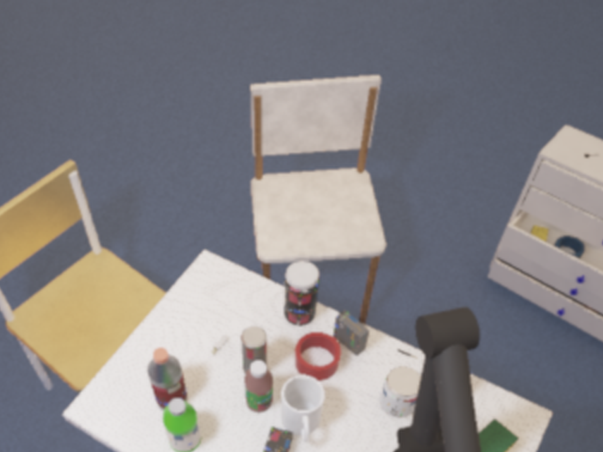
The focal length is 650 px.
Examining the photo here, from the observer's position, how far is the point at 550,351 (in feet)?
8.38

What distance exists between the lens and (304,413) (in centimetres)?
120.6

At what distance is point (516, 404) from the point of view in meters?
1.35

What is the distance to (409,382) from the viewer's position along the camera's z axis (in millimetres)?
1271

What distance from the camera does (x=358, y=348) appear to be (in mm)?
1391

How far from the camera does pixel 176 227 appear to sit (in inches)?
115.27

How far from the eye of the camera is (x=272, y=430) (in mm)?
1244

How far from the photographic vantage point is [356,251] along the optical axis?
7.389 ft
